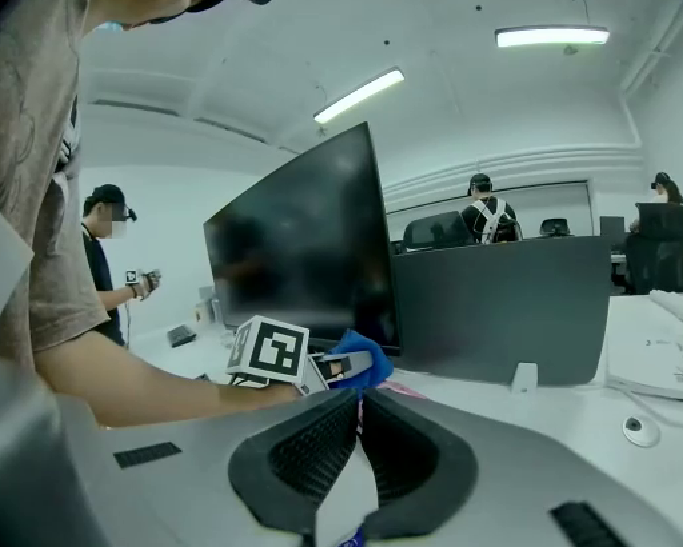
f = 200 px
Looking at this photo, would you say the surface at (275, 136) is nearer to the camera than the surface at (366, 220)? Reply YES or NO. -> NO.
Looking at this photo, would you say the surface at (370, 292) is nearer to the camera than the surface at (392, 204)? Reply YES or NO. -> YES.
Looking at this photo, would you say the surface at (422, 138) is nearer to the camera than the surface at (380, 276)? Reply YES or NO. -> NO.
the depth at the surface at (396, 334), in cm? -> 29.1
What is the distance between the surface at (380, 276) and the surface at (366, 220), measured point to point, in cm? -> 8.4
